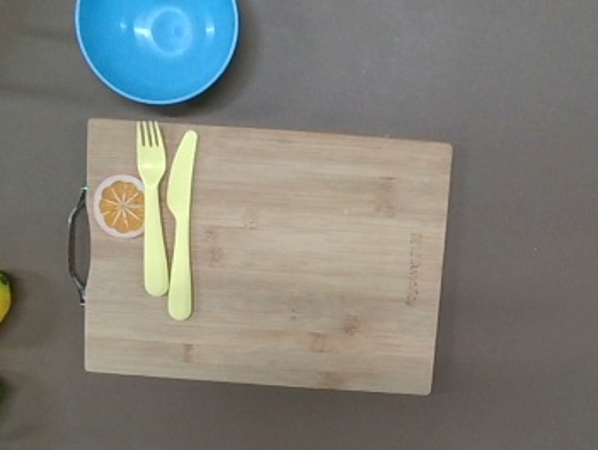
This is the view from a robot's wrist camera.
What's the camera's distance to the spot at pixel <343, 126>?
0.605 m
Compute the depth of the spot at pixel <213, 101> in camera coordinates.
0.612 m
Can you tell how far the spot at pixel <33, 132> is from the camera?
0.630 m
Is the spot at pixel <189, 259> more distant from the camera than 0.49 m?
yes
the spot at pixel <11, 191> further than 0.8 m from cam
no
